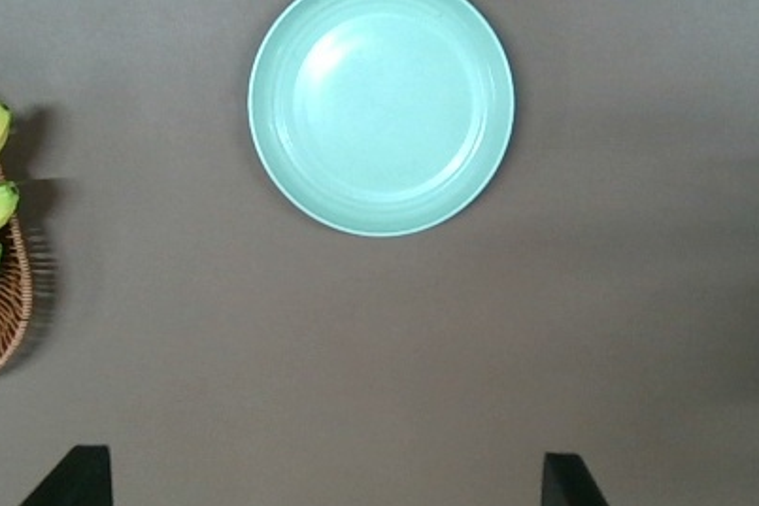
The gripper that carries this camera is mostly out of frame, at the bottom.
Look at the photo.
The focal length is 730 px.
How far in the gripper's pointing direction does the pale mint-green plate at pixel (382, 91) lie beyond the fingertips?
Counting only the direction the gripper points, the pale mint-green plate is ahead of the jaw tips by 16.3in.
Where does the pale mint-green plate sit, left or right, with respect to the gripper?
From the hand's current position, the pale mint-green plate is to the right.
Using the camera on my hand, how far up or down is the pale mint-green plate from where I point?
In the tool frame, the pale mint-green plate's up/down displacement from the approach line is 4.9in up.
